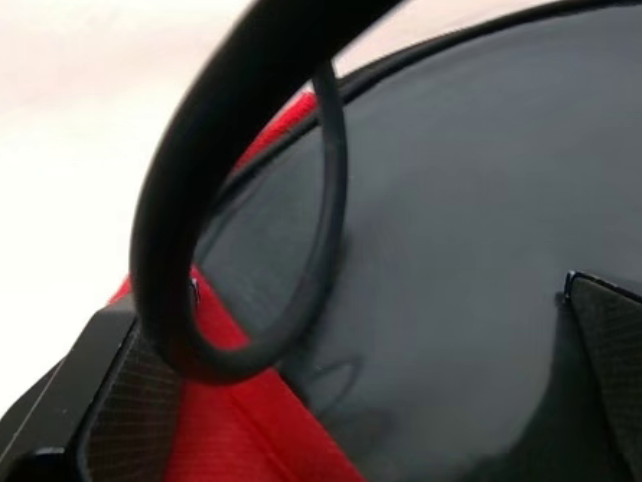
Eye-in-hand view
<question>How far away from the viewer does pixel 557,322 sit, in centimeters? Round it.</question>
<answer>10 cm</answer>
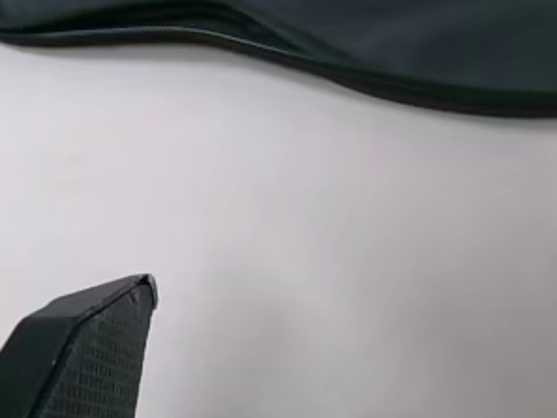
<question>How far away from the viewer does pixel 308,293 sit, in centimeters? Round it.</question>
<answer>16 cm</answer>
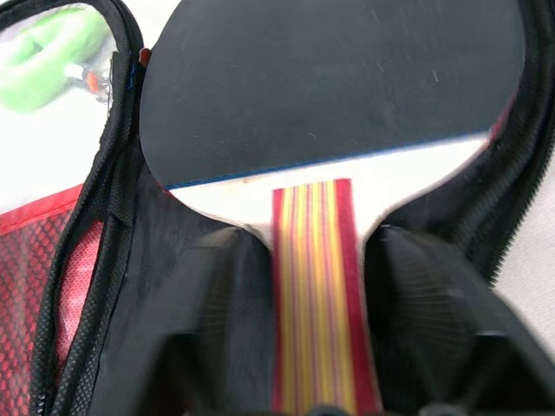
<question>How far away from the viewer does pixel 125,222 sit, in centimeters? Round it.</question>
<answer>13 cm</answer>
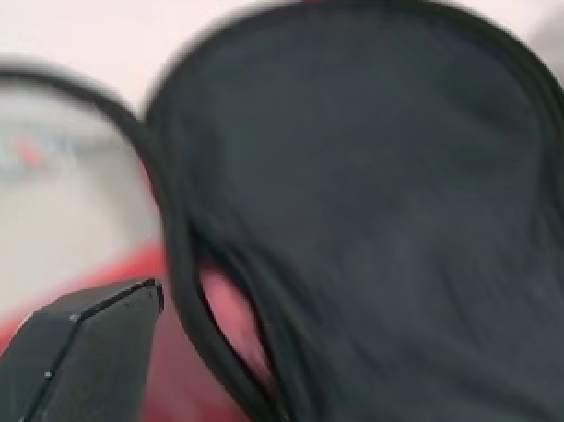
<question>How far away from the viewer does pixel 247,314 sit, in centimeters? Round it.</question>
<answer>23 cm</answer>
